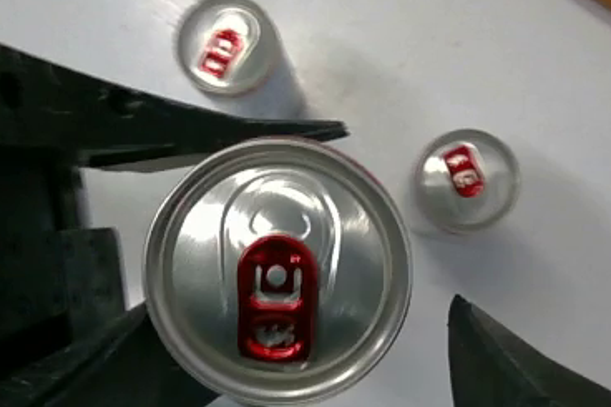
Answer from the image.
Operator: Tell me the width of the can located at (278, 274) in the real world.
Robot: roughly 5.1 centimetres
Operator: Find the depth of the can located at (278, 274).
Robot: roughly 12.5 centimetres
